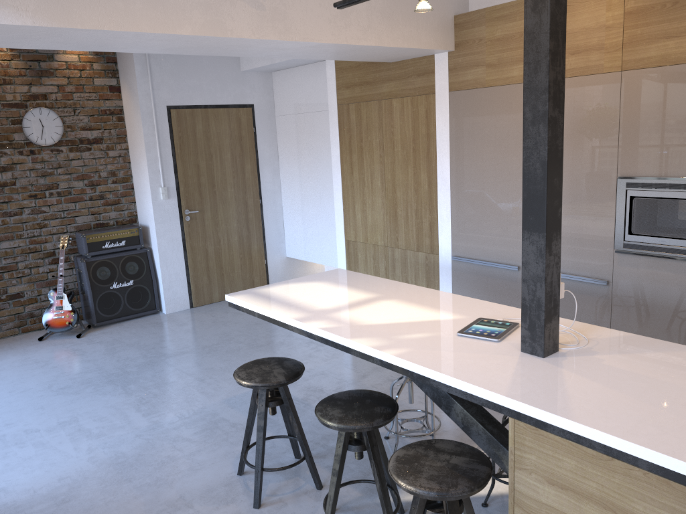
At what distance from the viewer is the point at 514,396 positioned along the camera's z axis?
1884mm

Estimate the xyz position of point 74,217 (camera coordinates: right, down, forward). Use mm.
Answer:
(-2717, -495, 6000)

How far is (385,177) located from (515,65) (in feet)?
4.59

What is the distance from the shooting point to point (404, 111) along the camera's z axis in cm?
443

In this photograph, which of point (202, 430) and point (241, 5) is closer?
point (241, 5)

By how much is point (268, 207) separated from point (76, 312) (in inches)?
92.7

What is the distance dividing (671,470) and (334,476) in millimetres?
1354

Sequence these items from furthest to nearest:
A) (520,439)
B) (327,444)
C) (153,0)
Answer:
1. (327,444)
2. (153,0)
3. (520,439)

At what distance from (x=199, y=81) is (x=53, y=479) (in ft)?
13.9

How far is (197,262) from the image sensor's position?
6396 millimetres

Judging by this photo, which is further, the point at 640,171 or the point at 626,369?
the point at 640,171

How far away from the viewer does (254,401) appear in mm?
3021

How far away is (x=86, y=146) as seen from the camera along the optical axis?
598 cm

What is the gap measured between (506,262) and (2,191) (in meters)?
4.63

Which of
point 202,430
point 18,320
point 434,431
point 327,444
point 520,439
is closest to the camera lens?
point 520,439

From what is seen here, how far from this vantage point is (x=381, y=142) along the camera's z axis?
468cm

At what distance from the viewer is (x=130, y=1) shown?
2.65 m

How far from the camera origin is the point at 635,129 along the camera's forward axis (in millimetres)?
3146

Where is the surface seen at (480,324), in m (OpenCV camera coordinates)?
(0.59, 0.25, 2.54)

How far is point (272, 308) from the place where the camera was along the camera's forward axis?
9.90 ft

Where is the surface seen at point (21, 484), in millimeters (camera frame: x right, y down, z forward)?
(-1738, 1181, 3214)

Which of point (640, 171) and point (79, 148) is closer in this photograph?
point (640, 171)

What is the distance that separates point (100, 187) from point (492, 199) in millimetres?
4127
